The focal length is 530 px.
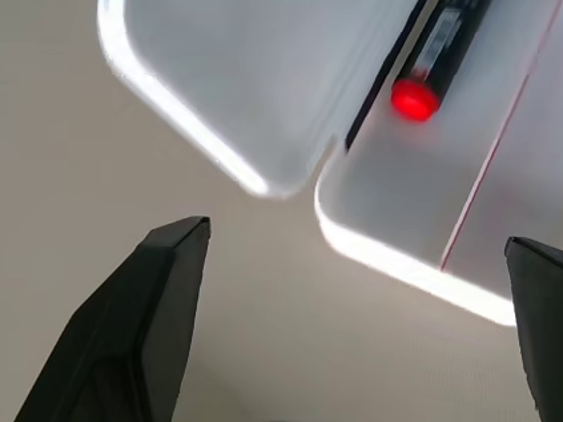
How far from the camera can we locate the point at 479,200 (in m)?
0.176

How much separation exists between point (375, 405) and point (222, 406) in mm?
51

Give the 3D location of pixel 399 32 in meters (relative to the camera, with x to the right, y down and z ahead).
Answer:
(0.044, -0.067, 0.196)

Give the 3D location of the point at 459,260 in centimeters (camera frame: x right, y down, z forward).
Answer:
(5.9, 1.6, 16.9)

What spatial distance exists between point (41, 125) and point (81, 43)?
0.045 metres

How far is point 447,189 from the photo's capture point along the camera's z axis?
0.587 feet

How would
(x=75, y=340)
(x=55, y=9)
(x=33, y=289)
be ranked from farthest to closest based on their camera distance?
(x=55, y=9) → (x=33, y=289) → (x=75, y=340)

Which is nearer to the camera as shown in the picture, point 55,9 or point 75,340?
point 75,340

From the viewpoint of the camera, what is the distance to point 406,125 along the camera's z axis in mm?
190

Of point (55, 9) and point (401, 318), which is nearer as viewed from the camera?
point (401, 318)

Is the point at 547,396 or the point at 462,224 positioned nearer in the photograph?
the point at 547,396

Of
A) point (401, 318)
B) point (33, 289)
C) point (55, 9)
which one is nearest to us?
point (401, 318)

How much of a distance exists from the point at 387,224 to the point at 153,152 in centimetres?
10.3

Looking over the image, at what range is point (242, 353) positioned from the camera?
18.1 cm

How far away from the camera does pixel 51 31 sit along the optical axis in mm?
265

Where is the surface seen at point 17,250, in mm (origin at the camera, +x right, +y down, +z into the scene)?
(-106, 16, 221)

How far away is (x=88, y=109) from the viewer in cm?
24.0

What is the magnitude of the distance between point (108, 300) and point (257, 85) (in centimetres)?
8.9

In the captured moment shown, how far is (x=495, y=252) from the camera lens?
6.62 inches

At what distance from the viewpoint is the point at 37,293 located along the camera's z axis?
0.211 metres

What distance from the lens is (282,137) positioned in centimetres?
16.9

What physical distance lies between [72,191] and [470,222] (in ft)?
0.522

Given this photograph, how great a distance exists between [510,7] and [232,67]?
0.393 feet
